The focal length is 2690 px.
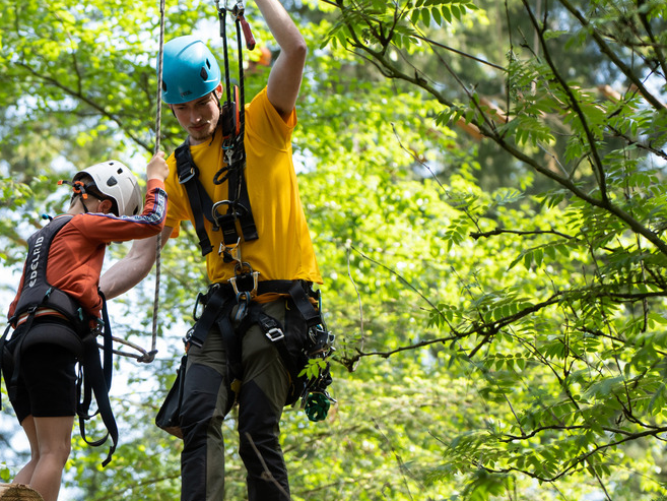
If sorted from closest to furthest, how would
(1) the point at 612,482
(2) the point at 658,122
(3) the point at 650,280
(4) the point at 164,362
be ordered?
(2) the point at 658,122, (3) the point at 650,280, (4) the point at 164,362, (1) the point at 612,482

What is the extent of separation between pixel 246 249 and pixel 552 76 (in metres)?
1.66

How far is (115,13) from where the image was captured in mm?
20484

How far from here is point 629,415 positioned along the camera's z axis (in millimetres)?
7824

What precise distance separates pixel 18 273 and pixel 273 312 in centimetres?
1746

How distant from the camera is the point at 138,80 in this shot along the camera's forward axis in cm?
2039

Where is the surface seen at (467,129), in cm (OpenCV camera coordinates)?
(140, -127, 2837)

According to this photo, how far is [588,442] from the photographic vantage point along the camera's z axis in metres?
8.31

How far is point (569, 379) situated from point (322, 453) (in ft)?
29.6

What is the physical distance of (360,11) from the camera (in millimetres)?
7252

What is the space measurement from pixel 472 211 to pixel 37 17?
10.4 m

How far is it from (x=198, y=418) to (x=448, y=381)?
11567mm

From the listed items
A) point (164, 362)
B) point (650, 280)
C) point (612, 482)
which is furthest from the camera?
point (612, 482)

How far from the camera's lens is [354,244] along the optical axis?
65.9 ft

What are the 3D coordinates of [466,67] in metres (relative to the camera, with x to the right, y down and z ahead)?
(1.47, -2.03, 30.00)

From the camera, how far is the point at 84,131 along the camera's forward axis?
72.2 feet

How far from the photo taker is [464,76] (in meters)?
31.0

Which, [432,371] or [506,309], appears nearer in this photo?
[506,309]

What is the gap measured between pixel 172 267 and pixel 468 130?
7.78 m

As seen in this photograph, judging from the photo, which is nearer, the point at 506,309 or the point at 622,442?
the point at 622,442

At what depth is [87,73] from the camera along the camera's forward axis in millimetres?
20751

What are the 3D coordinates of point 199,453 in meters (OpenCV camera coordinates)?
(-0.42, 0.63, 8.38)
